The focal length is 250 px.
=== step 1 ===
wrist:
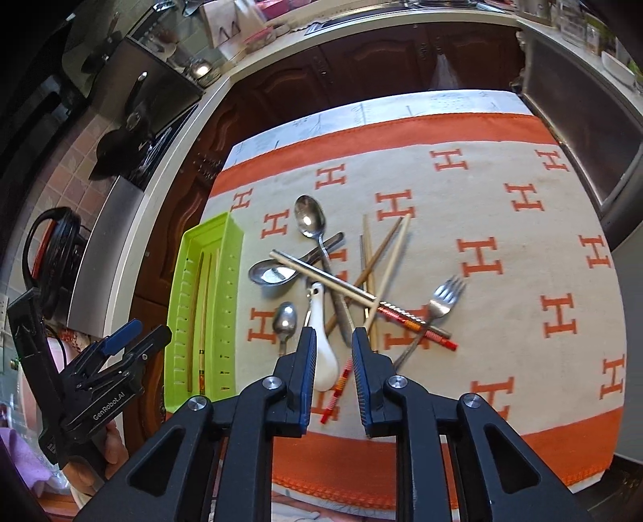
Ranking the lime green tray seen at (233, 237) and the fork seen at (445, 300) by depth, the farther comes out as the lime green tray.
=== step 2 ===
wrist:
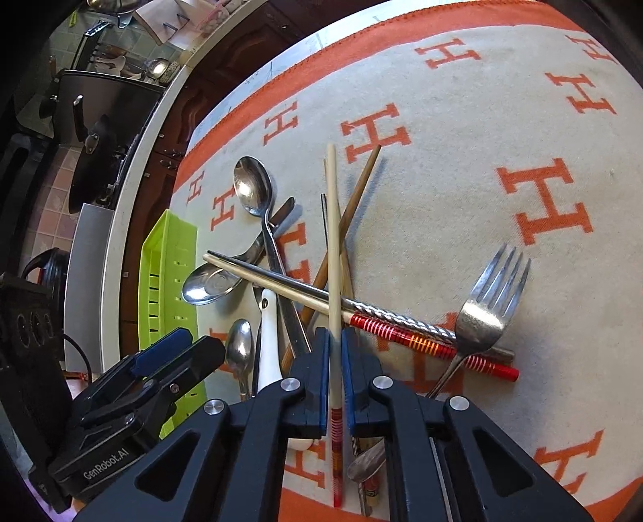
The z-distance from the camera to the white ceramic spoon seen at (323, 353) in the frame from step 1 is 24.2 cm.
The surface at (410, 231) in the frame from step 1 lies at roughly 27.2 cm from the camera.
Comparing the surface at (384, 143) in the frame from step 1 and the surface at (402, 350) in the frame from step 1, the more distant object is the surface at (384, 143) in the frame from step 1.
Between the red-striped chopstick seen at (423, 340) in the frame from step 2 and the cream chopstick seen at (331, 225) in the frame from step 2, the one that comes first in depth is the red-striped chopstick.
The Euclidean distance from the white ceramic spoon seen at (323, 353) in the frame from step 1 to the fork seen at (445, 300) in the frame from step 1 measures 13.1 cm.
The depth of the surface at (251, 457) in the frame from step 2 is 4.6 cm.
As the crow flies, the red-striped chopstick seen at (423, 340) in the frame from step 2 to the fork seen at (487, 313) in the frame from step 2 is 3.4 cm.
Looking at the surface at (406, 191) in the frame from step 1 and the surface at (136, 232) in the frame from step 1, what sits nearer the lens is the surface at (406, 191) in the frame from step 1.
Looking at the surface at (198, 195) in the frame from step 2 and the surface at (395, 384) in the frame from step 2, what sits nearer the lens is the surface at (395, 384) in the frame from step 2.
